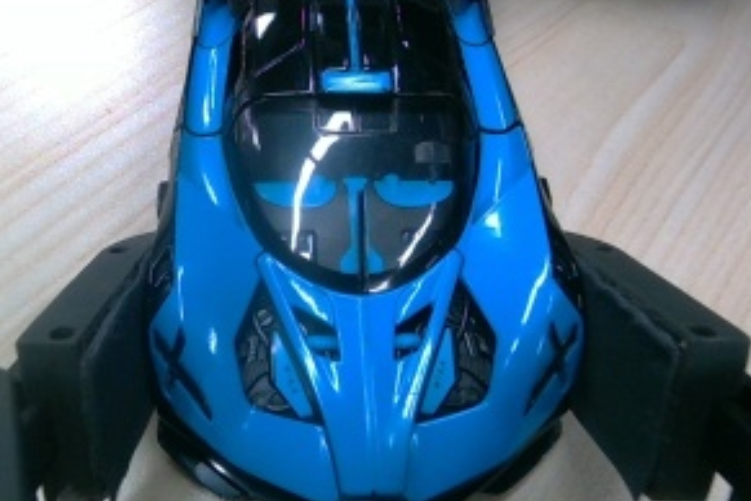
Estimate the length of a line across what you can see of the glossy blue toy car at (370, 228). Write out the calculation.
Real span ≈ 5.8 cm
Edge pixels: (161, 228), (558, 228)
Apparent span = 558 - 161 = 397 px
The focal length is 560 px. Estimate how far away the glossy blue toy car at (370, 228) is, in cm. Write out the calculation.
Depth = focal length * real span / apparent span = 560 * 5.8 / 397 = 8.2 cm
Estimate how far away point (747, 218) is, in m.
0.120
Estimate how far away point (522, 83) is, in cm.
14.0
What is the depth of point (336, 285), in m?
0.078
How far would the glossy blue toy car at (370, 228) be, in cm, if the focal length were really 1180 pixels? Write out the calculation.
Depth = focal length * real span / apparent span = 1180 * 5.8 / 397 = 17.2 cm
